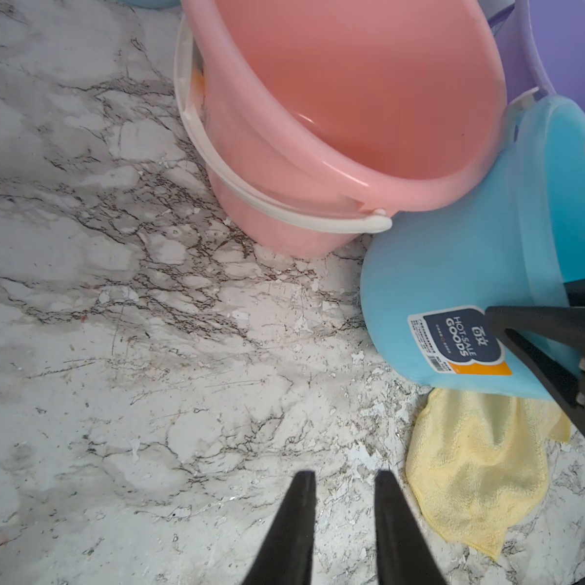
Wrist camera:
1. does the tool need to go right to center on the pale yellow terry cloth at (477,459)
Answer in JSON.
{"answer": true}
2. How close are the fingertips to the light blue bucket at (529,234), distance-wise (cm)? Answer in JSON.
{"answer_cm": 14.4}
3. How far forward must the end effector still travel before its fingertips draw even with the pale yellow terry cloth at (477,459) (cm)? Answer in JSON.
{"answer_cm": 17.4}
